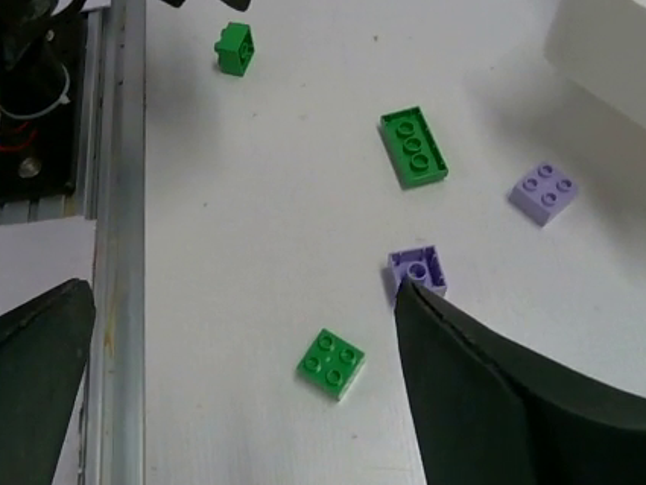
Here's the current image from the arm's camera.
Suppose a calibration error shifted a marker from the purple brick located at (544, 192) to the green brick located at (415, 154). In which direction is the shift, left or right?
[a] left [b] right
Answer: a
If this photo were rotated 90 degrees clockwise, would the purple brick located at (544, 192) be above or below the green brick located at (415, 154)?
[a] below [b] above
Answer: a
